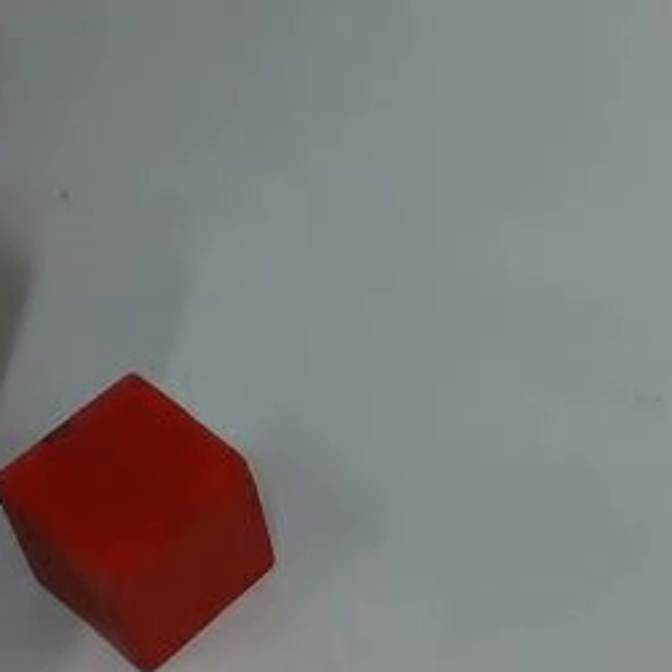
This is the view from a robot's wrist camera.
Question: Is the width of the red cube above 0.1 meters? Answer yes or no.
Answer: no

Question: What's the camera depth reading for the red cube in metres?
Answer: around 0.41 meters

